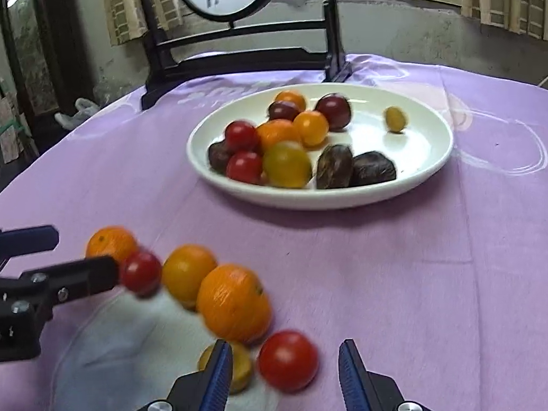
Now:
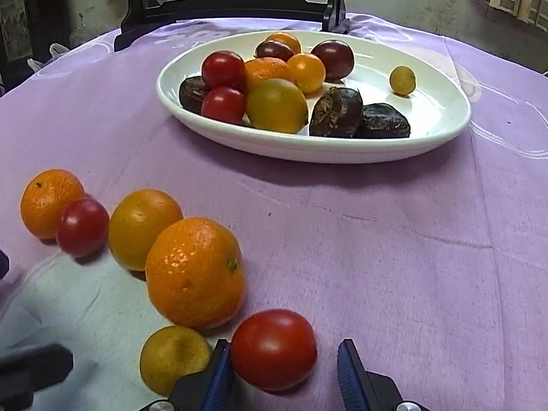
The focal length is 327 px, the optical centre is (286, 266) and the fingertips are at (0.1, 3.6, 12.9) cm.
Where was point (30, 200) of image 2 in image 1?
[94, 252]
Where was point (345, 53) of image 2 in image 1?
[343, 104]
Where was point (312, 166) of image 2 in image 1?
[318, 212]
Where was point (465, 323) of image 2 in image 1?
[445, 327]
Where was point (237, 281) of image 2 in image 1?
[263, 307]
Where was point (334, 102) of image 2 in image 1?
[330, 160]
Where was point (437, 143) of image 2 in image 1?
[423, 178]
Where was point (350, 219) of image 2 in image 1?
[350, 253]
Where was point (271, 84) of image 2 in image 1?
[280, 147]
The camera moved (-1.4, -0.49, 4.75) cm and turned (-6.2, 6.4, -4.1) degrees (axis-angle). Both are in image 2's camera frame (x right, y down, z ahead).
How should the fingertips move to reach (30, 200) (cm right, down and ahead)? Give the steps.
Same point in image 1: (94, 252)
Lens distortion: too large to triangulate
Estimated depth ≈ 14.2 cm
Right of the camera ≈ -14.7 cm
Down from the camera ≈ -3.8 cm
Offset = (right, down, depth) - fingertips = (-14.7, -3.8, 14.2) - (0.1, 3.6, 12.9) = (-14.8, -7.4, 1.3) cm
Between the fingers? no
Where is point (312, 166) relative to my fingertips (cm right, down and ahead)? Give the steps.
Same point in image 1: (318, 212)
Lens distortion: small
Corrected for the turn = (318, 212) rotated by (6.2, -6.4, 4.1) degrees = (287, 176)
Shift in x = 287 - 312 = -25 px
Pixels from centre = 287 - 286 = 1 px
Depth = (focal length · move right - pixels from centre · move ahead) / shift = (327 · (-1.4) - 1 · 4.75) / (-25) = (-457.8 - 4.75) / (-25) = -462.55 / (-25) = 18.5 cm
Right of the camera ≈ 1.5 cm
Down from the camera ≈ -5.9 cm
Offset = (right, down, depth) - fingertips = (1.5, -5.9, 18.5) - (0.1, 3.6, 12.9) = (1.4, -9.5, 5.6) cm
Between the fingers? no
